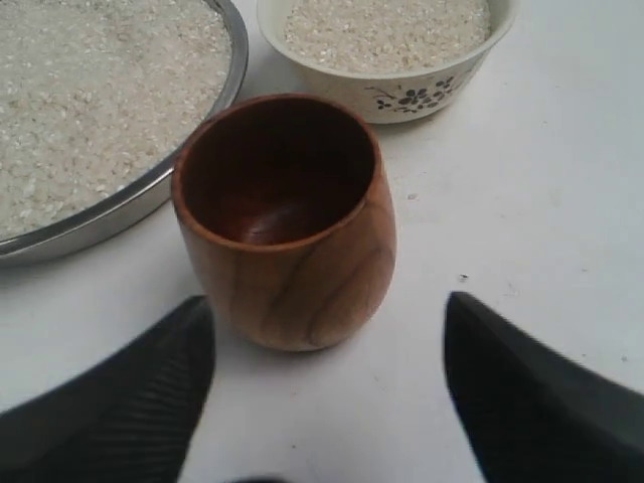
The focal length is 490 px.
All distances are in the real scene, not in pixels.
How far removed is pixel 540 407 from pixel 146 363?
0.065 metres

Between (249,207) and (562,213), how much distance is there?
0.142 metres

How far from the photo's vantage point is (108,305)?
0.216m

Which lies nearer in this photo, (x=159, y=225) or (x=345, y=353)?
(x=345, y=353)

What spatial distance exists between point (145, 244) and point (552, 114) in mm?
219

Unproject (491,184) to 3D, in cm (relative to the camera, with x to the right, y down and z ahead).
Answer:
(8.2, -1.8, 24.0)

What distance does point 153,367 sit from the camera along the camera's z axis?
0.087m

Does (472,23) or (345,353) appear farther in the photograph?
(472,23)

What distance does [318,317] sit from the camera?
0.160 m

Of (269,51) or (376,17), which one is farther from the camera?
(269,51)

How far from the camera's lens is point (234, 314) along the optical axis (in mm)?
166

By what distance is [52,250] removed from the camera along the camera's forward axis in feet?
0.684

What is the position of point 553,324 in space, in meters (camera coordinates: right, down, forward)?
(0.091, 0.041, 0.197)

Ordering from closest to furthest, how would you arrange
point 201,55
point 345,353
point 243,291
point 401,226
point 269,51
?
point 243,291
point 345,353
point 401,226
point 201,55
point 269,51

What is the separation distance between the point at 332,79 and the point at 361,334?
0.363ft

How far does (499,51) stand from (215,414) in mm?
254

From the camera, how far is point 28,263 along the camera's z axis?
0.221 metres

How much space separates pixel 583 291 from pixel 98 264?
211 millimetres

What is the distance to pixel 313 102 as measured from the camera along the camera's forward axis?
0.169 meters

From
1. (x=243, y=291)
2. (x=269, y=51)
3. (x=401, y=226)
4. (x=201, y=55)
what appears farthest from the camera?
(x=269, y=51)

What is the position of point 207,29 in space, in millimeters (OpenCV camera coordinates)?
(-64, -108, 282)

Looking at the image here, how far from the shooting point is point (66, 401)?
7.4 centimetres

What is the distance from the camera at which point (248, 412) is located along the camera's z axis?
185 mm
